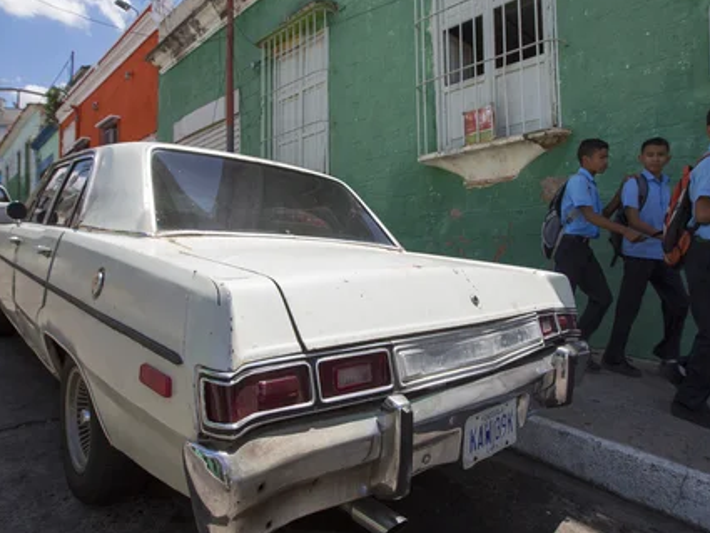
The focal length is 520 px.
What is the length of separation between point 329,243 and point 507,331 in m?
0.94

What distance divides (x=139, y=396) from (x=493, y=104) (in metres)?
4.40

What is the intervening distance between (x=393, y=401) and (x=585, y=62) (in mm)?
3900

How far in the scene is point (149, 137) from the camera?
1258 centimetres

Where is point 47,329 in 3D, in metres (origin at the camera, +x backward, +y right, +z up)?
(-2.35, -1.33, -0.27)

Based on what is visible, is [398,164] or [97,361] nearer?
[97,361]

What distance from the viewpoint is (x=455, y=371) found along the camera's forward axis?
64.7 inches

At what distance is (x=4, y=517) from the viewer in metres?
2.08

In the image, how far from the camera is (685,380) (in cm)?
276

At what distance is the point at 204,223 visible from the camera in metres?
2.20

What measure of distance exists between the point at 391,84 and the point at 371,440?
5.27m

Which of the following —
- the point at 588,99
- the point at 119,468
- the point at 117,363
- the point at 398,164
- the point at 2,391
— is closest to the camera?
the point at 117,363

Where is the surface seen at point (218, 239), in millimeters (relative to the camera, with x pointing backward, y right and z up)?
(-2061, -531, 106)

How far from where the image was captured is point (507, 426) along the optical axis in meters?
1.82

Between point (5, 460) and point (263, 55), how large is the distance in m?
7.08

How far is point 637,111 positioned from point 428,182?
7.24 ft

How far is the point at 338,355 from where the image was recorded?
138 cm

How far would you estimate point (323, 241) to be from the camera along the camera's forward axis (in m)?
2.46

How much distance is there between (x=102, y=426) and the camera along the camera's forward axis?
181cm

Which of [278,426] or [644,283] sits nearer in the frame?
[278,426]

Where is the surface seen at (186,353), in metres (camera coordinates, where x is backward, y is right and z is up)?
(-1.30, -0.41, -0.21)

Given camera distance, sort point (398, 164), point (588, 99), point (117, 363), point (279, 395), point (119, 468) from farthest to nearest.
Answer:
point (398, 164) → point (588, 99) → point (119, 468) → point (117, 363) → point (279, 395)

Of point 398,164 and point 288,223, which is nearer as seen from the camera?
point 288,223
